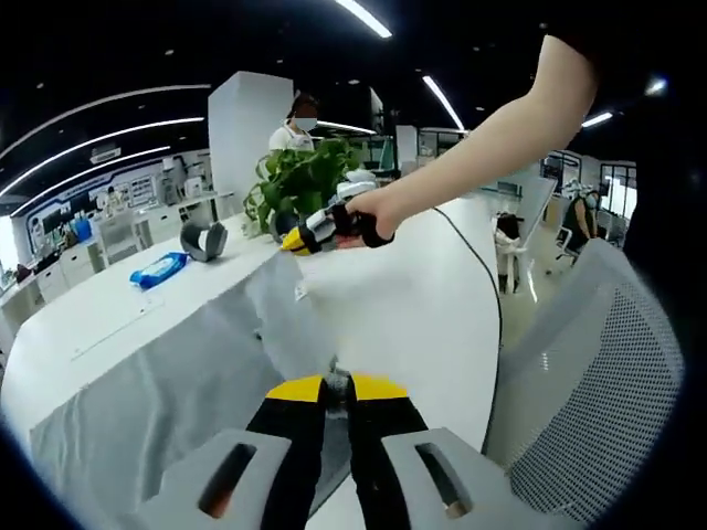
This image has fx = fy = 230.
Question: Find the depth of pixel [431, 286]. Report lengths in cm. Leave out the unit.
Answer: 41

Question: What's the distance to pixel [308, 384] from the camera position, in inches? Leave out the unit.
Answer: 4

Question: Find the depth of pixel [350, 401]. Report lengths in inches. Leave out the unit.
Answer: 4

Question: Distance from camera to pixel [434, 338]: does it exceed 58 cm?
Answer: No

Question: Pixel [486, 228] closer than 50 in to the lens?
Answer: Yes

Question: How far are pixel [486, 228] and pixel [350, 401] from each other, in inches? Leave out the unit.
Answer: 35

